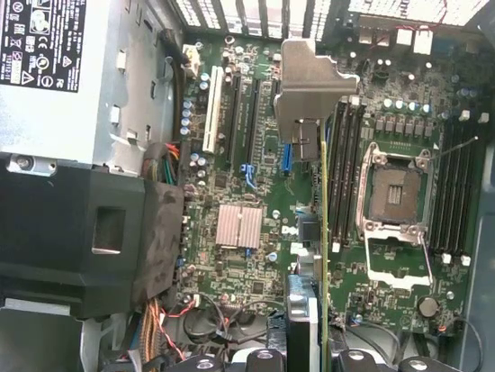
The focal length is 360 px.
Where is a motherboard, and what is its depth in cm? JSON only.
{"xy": [402, 195], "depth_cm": 37.2}
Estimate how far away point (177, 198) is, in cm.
32.7
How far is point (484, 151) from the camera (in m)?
0.373
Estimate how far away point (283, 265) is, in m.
0.374
